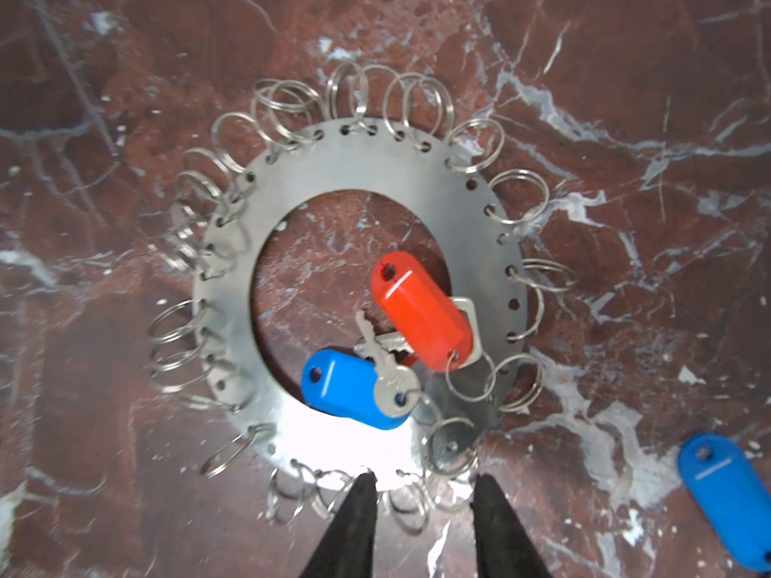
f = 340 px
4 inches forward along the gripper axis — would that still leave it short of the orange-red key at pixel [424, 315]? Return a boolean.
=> False
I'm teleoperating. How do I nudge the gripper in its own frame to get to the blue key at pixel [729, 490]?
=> 4.4 inches right, 1.0 inches down and 0.7 inches forward
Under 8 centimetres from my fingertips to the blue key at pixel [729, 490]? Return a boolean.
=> False
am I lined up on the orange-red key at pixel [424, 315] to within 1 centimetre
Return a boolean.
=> False
